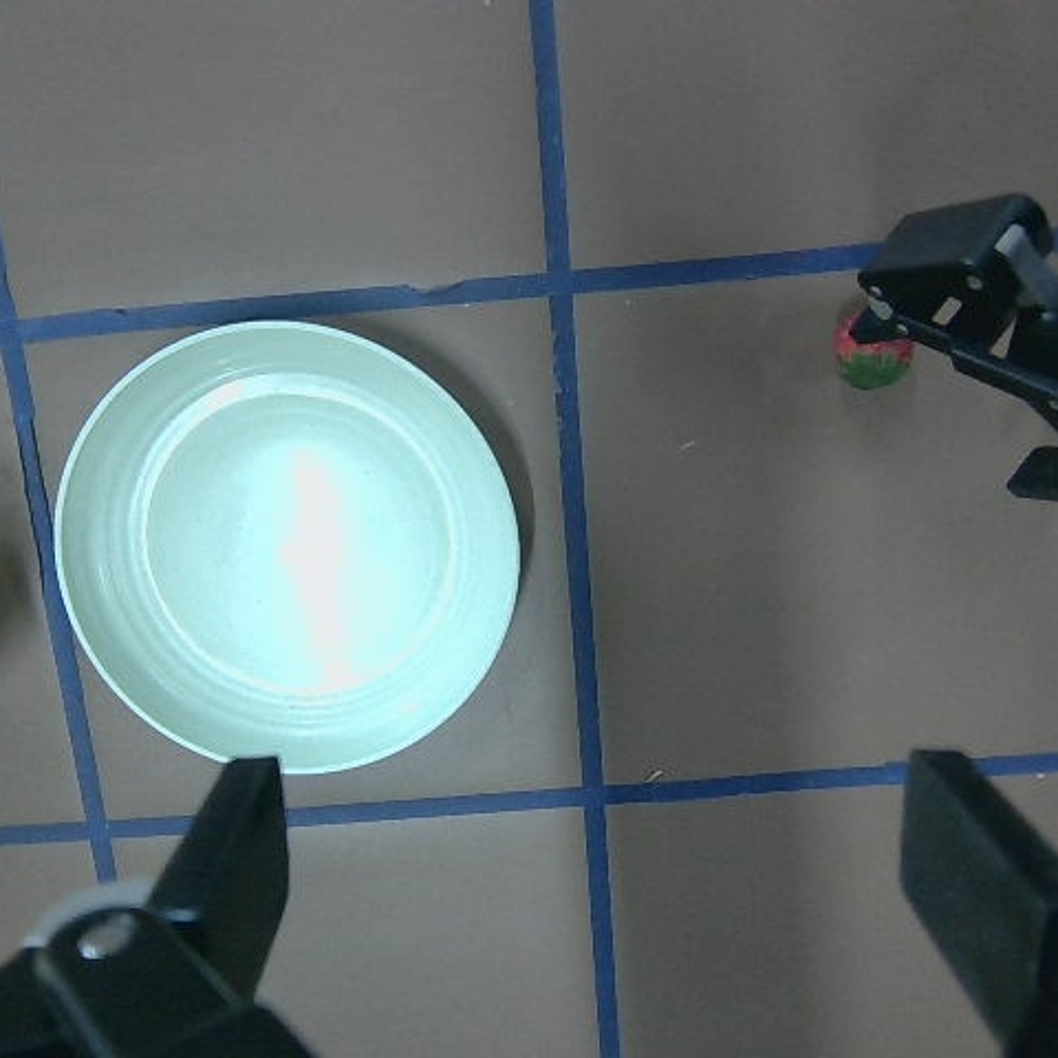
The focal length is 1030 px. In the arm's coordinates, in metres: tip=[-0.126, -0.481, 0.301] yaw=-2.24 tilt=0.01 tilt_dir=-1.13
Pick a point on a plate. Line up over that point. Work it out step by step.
Plate: pixel (287, 538)
Spot straight below the gripper: (557, 478)
Error right in the picture ≈ -0.119 m
Error up in the picture ≈ -0.025 m
Picture right, in the arm's axes = (cos(yaw), sin(yaw)) = (cos(-2.24), sin(-2.24)) = (-0.620, -0.784)
Picture up, in the arm's axes = (-sin(yaw), cos(yaw)) = (0.784, -0.620)
Move = error right * picture right + error up * picture up = -0.119 * (-0.620, -0.784) + (-0.025) * (0.784, -0.620) = (0.054, 0.109) m
Goal = tip + move = (-0.126, -0.481) + (0.054, 0.109) = (-0.072, -0.372) m
Length of the move = sqrt(0.054^2 + 0.109^2) = 0.122 m
Lined up before the move (within 0.02 m)? 0.122 >= 0.02, so no
